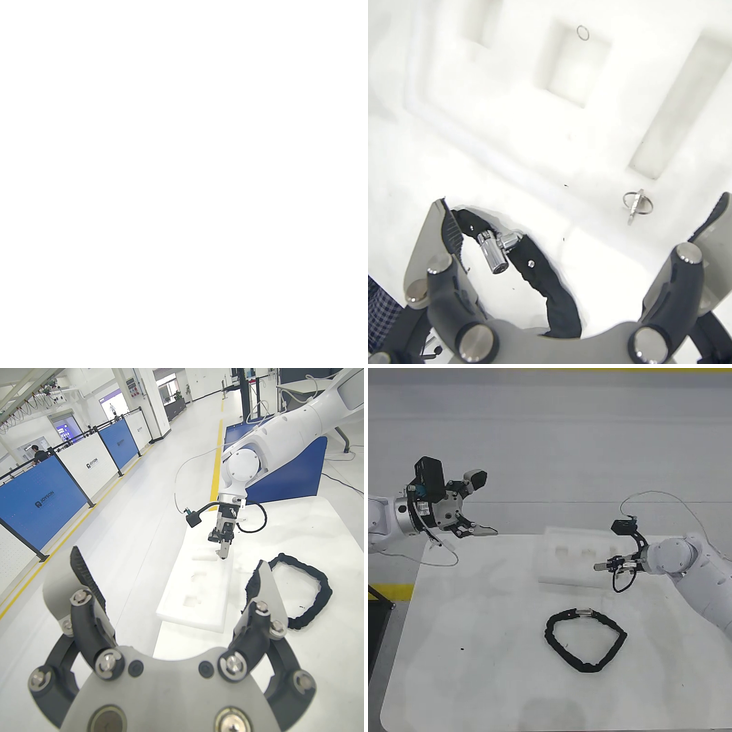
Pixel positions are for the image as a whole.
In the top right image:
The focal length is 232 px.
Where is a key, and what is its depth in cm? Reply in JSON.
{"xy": [637, 204], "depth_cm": 16.5}
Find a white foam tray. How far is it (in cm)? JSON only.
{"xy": [511, 143], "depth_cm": 19.8}
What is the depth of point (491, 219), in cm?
27.5
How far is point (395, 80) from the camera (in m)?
0.288
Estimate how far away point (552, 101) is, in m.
0.178
